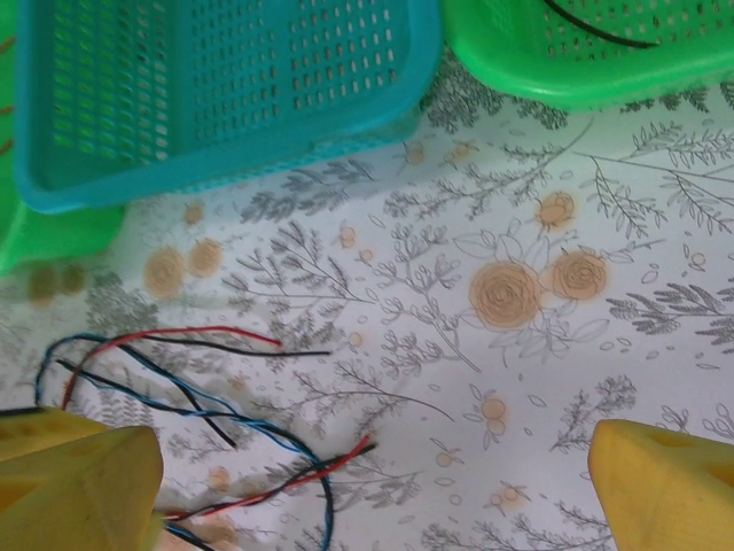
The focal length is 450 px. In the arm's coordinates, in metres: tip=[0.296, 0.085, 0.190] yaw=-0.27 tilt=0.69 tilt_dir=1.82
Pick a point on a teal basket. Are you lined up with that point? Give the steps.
Teal basket: at (146, 96)
Going straight down, the gripper lands at: (489, 377)
Gap right in the picture ≈ -0.239 m
Gap up in the picture ≈ 0.208 m
Picture right, in the arm's axes = (cos(yaw), sin(yaw)) = (cos(-0.27), sin(-0.27)) = (0.964, -0.267)
Picture up, in the arm's axes = (-sin(yaw), cos(yaw)) = (0.267, 0.964)
Move = gap right * picture right + gap up * picture up = -0.239 * (0.964, -0.267) + 0.208 * (0.267, 0.964) = (-0.175, 0.264) m
New position = tip + move = (0.296, 0.085) + (-0.175, 0.264) = (0.121, 0.349) m
Length of the move = sqrt((-0.175)^2 + 0.264^2) = 0.317 m
Lined up (within 0.02 m)? 0.317 >= 0.02, so no
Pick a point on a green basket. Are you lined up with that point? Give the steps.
Green basket: at (502, 35)
Going straight down, the gripper lands at: (489, 377)
Gap right in the picture ≈ 0.026 m
Gap up in the picture ≈ 0.144 m
Picture right, in the arm's axes = (cos(yaw), sin(yaw)) = (cos(-0.27), sin(-0.27)) = (0.964, -0.267)
Picture up, in the arm's axes = (-sin(yaw), cos(yaw)) = (0.267, 0.964)
Move = gap right * picture right + gap up * picture up = 0.026 * (0.964, -0.267) + 0.144 * (0.267, 0.964) = (0.064, 0.132) m
New position = tip + move = (0.296, 0.085) + (0.064, 0.132) = (0.360, 0.217) m
Length of the move = sqrt(0.064^2 + 0.132^2) = 0.147 m
Lined up (within 0.02 m)? 0.147 >= 0.02, so no
